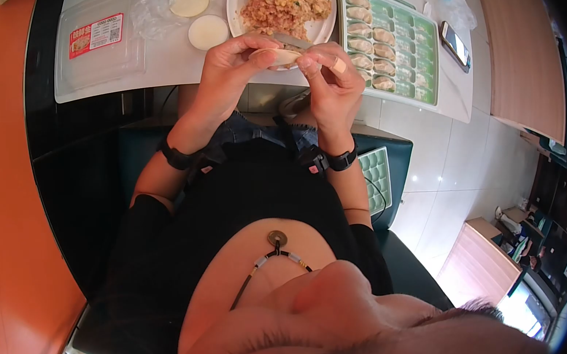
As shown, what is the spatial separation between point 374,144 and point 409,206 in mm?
1198

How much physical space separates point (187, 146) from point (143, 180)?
0.123 m

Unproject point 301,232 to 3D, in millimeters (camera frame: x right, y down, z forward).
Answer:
(22, 65, 259)

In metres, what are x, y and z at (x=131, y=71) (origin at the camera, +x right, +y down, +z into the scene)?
(-0.296, -0.218, 0.333)

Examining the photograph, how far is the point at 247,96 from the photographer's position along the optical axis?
1104 millimetres

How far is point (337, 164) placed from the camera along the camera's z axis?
0.363 metres

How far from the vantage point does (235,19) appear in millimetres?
333

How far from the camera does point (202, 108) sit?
25.4cm

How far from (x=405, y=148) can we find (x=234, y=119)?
730 millimetres

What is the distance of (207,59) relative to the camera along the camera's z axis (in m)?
0.233

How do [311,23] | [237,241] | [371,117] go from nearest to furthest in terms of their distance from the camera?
[237,241], [311,23], [371,117]

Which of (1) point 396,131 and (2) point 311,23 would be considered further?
(1) point 396,131

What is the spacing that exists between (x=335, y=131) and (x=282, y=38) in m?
0.196

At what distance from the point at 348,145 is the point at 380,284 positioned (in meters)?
0.212

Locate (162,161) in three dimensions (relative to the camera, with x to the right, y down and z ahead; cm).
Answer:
(-19.4, -2.6, 31.9)

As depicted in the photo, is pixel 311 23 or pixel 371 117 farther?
pixel 371 117

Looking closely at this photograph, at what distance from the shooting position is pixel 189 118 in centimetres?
26.8

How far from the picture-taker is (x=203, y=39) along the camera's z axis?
32.7cm

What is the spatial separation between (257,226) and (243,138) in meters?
0.348

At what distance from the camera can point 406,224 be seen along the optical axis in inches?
70.19

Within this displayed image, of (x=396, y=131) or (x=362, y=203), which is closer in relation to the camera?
(x=362, y=203)

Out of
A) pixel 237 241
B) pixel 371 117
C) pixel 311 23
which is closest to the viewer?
pixel 237 241

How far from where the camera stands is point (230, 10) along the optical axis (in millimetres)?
318
